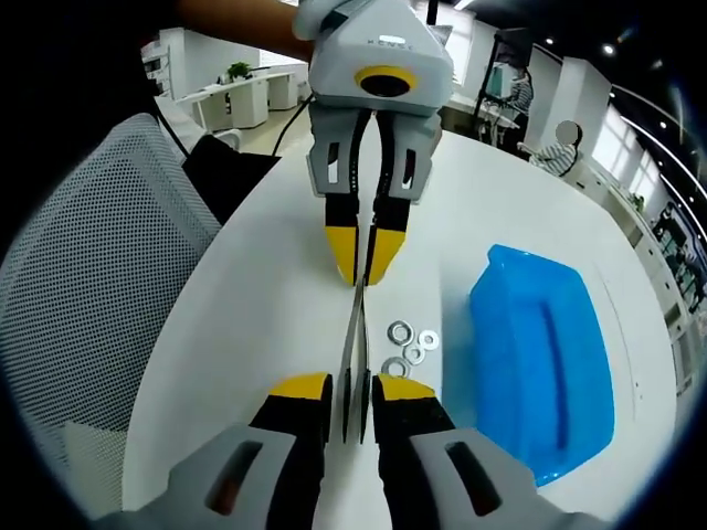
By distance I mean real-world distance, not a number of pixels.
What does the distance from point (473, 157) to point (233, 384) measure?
563 mm

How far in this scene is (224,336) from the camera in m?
0.144

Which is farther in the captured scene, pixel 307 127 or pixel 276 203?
pixel 307 127

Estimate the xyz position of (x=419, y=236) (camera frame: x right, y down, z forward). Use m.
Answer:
(0.065, -0.034, 0.228)

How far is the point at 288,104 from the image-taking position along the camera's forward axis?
3.045m

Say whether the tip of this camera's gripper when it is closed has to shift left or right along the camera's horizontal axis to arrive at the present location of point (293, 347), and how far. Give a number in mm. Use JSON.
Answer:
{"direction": "left", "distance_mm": 45}

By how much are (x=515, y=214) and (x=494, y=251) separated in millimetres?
214

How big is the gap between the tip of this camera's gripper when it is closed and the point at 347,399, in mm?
19

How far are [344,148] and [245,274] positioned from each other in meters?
0.125

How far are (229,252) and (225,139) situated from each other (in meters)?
0.920

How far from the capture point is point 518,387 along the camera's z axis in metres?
0.091

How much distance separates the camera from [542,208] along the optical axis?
334 millimetres

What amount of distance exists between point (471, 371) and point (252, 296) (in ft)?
0.569

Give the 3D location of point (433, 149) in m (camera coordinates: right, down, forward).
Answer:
(0.053, -0.082, 0.137)

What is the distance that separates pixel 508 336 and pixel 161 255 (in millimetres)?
281

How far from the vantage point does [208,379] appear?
122 mm

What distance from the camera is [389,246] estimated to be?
0.514 feet

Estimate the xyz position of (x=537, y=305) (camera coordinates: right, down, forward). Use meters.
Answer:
(0.184, 0.035, 0.181)

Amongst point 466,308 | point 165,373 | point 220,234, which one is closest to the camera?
point 165,373

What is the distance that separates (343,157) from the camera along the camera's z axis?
134 mm

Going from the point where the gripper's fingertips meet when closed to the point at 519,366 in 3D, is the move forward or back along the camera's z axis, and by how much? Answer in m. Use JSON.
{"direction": "back", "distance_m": 0.028}

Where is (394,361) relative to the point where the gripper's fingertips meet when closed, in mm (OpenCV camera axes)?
(23, -1, 21)

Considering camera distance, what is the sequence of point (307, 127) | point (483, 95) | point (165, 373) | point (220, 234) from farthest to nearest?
point (307, 127) > point (483, 95) > point (220, 234) > point (165, 373)

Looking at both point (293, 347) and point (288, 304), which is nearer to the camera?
point (293, 347)

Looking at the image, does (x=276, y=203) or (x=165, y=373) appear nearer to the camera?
(x=165, y=373)

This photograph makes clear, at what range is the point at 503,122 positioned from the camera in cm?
141.6

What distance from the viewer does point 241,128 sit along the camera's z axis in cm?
257.1
